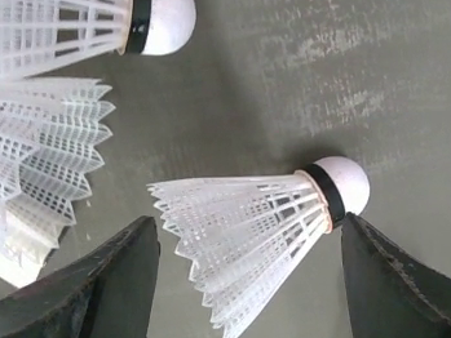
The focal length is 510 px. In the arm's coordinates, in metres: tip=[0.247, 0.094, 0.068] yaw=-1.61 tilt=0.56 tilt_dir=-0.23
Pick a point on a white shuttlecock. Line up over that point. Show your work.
White shuttlecock: pixel (247, 230)
Spot straight below the gripper: (240, 184)
Error right in the image ≈ 0.002 m
Error up in the image ≈ -0.015 m
Image right, in the arm's axes = (cos(yaw), sin(yaw)) = (cos(-1.61), sin(-1.61)) = (-0.039, -0.999)
Image up, in the arm's axes = (-sin(yaw), cos(yaw)) = (0.999, -0.039)
Move = error right * image right + error up * image up = 0.002 * (-0.039, -0.999) + (-0.015) * (0.999, -0.039) = (-0.015, -0.001) m
Target = tip + move = (0.247, 0.094) + (-0.015, -0.001) = (0.232, 0.093) m
Length of the move = sqrt((-0.015)^2 + (-0.001)^2) = 0.015 m
Already lined up (within 0.02 m)? 0.015 < 0.02, so yes
